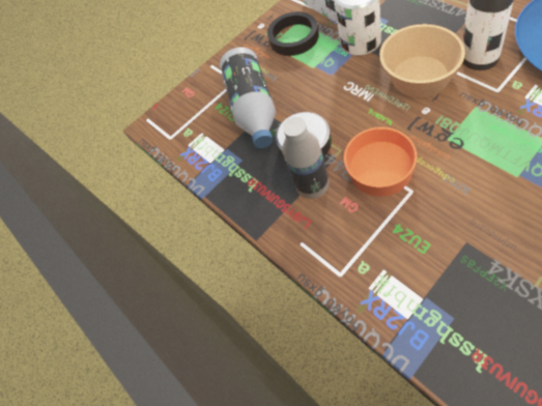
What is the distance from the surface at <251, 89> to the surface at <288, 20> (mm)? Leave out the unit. 233
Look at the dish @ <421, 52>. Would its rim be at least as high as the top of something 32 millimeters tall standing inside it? yes
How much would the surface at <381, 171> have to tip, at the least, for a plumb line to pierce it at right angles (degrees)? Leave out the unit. 0
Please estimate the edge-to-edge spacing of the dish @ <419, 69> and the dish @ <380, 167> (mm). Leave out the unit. 82
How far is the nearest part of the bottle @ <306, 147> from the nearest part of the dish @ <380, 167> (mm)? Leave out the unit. 28
